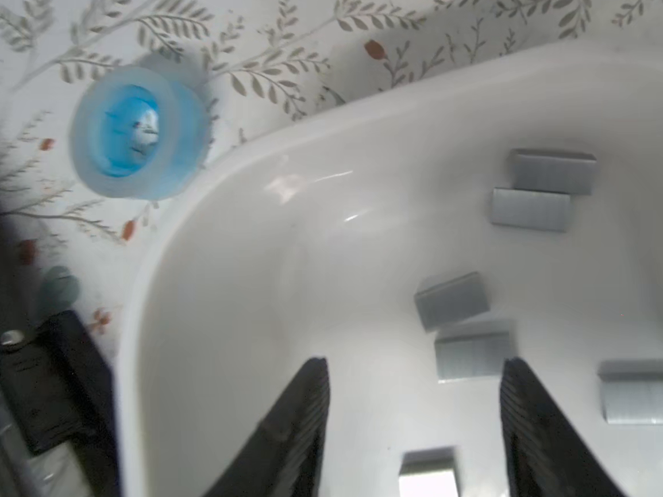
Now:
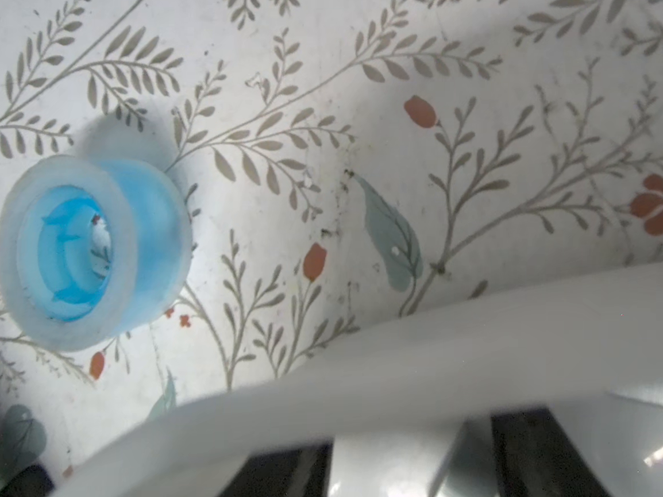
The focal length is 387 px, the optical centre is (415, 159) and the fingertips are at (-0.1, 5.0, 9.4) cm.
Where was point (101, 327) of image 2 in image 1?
[147, 181]
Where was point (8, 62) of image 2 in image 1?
[75, 15]
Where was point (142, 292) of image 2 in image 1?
[175, 164]
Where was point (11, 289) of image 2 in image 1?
[80, 158]
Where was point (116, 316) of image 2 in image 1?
[159, 173]
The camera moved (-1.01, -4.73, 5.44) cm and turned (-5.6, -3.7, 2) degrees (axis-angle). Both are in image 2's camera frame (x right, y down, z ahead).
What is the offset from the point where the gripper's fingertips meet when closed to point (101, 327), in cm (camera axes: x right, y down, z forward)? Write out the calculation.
In image 1: (147, 181)
Lens distortion: small
With the camera's turn undone = (147, 181) rotated by (5.6, 3.7, -2) degrees = (183, 152)
Disparity in y = 152 - 327 = -175 px
Pixels from centre = 152 - 159 = -7 px
Depth = (focal length * move down - pixels from centre * move ahead) / disparity = (387 * (-4.73) - (-7) * 5.44) / (-175) = (-1830.51 - (-38.08)) / (-175) = -1792.43 / (-175) = 10.2 cm
Right of the camera ~ -8.3 cm
Down from the camera ~ 4.2 cm
From the fingertips = (right, down, depth) - fingertips = (-8.3, 4.2, 10.2) - (-0.1, 5.0, 9.4) = (-8.2, -0.8, 0.8) cm
Would the fingertips close on that exact spot? no
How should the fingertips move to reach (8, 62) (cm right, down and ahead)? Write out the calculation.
In image 1: (75, 15)
Lens distortion: small
With the camera's turn undone = (75, 15) rotated by (5.6, 3.7, -2) degrees = (100, -9)
Disparity in x = 100 - 8 = 92 px
Pixels from centre = 100 - 415 = -315 px
Depth = (focal length * move right - pixels from centre * move ahead) / disparity = (387 * (-1.01) - (-315) * 5.44) / 92 = (-390.87 - (-1713.6)) / 92 = 1322.73 / 92 = 14.4 cm
Right of the camera ~ -15.1 cm
Down from the camera ~ -3.4 cm
From the fingertips = (right, down, depth) - fingertips = (-15.1, -3.4, 14.4) - (-0.1, 5.0, 9.4) = (-15.0, -8.4, 5.0) cm
Would the fingertips close on that exact spot? no
